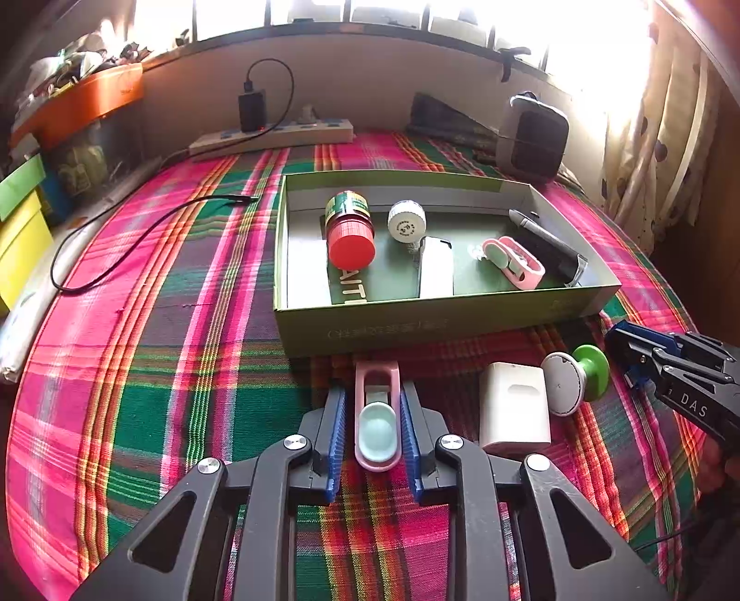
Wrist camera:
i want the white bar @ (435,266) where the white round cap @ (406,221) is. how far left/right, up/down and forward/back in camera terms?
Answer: left: 1.6 cm / up: 3.5 cm / forward: 1.6 cm
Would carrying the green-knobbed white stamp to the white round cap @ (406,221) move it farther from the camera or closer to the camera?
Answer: farther
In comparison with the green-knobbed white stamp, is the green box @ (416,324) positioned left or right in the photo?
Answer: left
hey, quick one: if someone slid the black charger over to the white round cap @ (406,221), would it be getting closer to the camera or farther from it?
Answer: closer
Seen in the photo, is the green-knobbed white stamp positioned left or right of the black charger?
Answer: right
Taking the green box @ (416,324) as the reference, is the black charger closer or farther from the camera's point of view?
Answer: farther
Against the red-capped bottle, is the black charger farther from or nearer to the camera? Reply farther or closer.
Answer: farther
